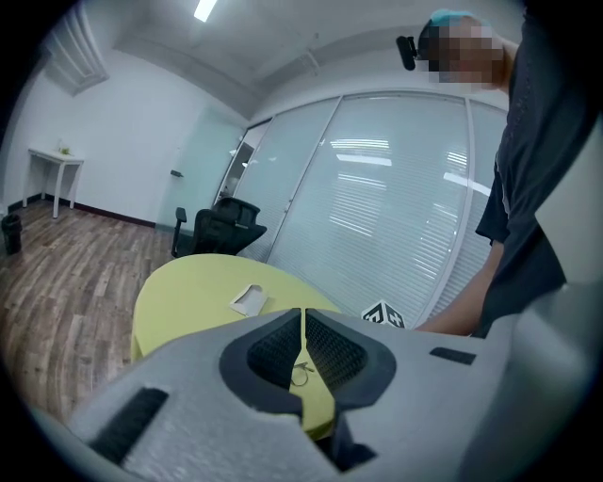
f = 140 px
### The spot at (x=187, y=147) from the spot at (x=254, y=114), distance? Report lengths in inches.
About 59.4 in, straight-line.

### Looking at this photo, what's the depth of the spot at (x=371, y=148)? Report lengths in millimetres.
813 mm.

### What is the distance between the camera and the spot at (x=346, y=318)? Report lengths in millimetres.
About 91 mm.

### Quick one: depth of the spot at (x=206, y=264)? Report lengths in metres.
About 0.556 m from the camera.

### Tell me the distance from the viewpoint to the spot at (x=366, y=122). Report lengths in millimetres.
Looks like 858 mm.

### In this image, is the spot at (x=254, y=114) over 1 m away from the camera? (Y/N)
Y

